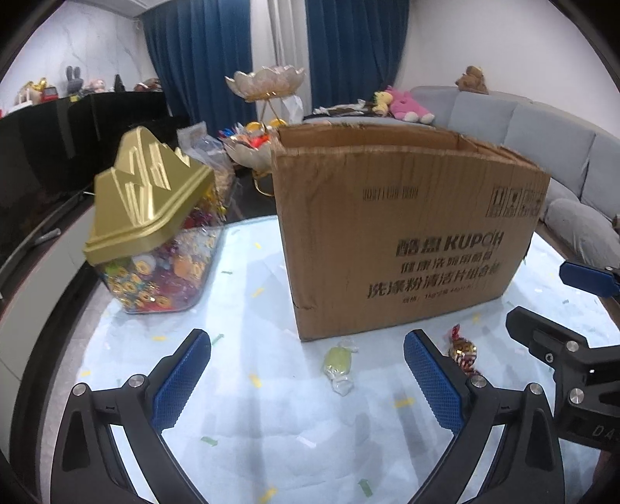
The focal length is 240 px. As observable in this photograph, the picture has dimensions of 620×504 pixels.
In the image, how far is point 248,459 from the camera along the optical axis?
115 mm

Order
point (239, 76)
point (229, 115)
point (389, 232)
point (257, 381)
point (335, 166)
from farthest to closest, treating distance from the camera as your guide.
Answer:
1. point (229, 115)
2. point (239, 76)
3. point (257, 381)
4. point (389, 232)
5. point (335, 166)

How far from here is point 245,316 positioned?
21.9 cm

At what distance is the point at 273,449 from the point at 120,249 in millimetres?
206

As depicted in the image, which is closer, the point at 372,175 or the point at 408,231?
the point at 372,175

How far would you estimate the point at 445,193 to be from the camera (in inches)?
4.62

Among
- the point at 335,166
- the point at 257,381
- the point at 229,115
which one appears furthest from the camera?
the point at 229,115

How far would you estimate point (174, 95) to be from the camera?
1.783m

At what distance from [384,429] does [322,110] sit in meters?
2.232

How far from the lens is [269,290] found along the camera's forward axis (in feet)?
0.805

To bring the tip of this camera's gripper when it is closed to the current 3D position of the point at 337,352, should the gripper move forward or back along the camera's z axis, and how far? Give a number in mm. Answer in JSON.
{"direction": "forward", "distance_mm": 48}

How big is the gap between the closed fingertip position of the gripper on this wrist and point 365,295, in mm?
53

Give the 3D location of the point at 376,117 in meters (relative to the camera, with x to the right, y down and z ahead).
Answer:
(0.636, -1.334, 1.818)

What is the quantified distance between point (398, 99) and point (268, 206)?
2.407 meters

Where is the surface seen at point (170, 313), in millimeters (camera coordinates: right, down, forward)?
(-149, 54, 224)

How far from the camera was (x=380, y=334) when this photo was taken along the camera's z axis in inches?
7.52

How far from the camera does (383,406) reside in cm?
14.1

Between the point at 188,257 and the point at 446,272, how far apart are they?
0.238 metres

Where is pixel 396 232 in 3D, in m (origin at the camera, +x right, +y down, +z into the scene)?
(0.052, -0.018, 0.131)

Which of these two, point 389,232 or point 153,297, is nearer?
point 389,232

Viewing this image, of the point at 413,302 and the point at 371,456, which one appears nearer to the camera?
the point at 371,456

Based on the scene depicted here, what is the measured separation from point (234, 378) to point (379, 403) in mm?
112

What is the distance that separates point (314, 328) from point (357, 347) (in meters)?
0.040

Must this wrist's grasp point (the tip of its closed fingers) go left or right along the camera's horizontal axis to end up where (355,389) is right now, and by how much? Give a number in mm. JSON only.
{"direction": "right", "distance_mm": 36}

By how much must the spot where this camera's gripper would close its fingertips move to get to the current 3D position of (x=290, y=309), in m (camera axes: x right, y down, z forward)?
(-0.015, 0.009, 0.092)

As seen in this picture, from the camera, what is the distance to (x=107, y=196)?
157mm

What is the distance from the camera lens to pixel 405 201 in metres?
0.119
